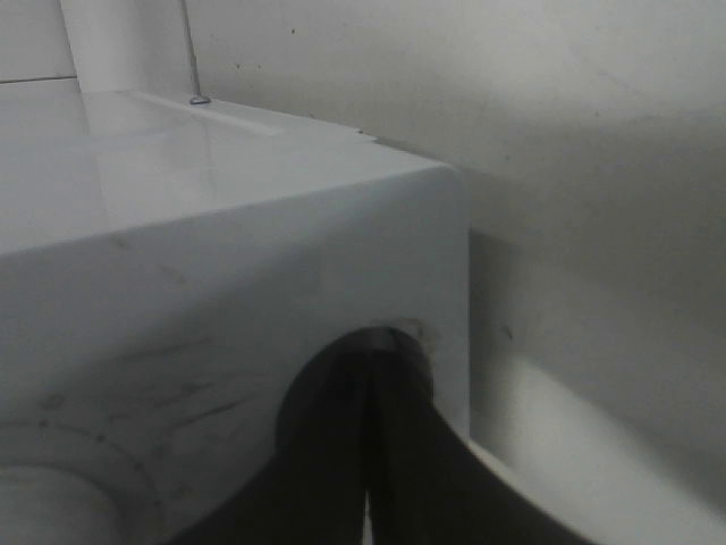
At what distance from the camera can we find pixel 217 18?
27.1 centimetres

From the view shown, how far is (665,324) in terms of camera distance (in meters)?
0.102

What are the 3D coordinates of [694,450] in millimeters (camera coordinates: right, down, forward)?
(59, 36, 102)

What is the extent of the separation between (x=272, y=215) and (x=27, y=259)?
0.112 ft

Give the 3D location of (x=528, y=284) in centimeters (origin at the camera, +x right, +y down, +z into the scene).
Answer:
(3.7, 0.8, 12.9)

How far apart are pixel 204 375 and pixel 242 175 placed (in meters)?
0.038

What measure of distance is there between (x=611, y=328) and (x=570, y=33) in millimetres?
57

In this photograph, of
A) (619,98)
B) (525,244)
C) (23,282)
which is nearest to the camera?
(23,282)

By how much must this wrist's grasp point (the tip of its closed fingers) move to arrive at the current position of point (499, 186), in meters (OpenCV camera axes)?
(0.031, -0.046, 0.009)

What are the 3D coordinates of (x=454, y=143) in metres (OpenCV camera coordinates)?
(0.022, -0.027, 0.140)

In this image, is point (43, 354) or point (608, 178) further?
point (608, 178)

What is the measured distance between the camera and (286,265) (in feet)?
0.309

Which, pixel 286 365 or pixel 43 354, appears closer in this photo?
pixel 43 354

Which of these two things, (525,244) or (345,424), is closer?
(345,424)

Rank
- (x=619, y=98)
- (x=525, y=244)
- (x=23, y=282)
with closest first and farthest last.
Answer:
1. (x=23, y=282)
2. (x=619, y=98)
3. (x=525, y=244)

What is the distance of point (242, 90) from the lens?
26.2 cm

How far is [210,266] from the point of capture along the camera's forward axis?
87 millimetres

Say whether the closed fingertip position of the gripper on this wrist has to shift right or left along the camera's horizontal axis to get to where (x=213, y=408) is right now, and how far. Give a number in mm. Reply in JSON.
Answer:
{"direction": "left", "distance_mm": 25}

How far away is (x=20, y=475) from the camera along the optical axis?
0.078 metres

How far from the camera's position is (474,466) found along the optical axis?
77 mm

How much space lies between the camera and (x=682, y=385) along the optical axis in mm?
102

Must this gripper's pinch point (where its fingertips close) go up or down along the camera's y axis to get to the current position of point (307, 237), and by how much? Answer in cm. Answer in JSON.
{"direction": "up", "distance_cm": 3.4}

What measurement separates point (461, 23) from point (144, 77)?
0.362 m

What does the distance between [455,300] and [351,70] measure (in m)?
0.091

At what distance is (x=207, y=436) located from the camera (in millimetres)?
95

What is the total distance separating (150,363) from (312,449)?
28 mm

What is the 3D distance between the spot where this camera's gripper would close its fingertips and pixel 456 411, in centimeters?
2.2
